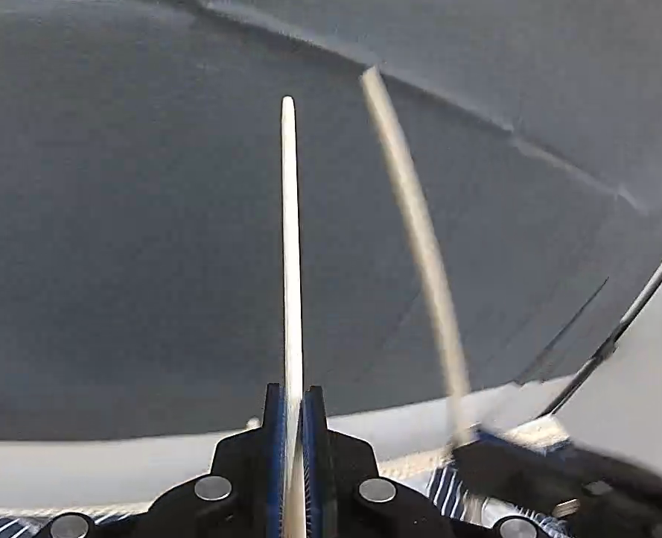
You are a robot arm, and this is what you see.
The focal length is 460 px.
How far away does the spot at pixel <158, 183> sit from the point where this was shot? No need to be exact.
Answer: approx. 8 inches
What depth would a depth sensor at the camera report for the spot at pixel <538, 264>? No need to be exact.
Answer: approx. 16 inches
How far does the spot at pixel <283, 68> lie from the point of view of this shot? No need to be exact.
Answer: approx. 7 inches
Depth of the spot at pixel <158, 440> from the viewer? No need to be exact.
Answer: approx. 13 inches
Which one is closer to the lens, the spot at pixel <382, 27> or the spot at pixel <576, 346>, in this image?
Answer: the spot at pixel <382, 27>
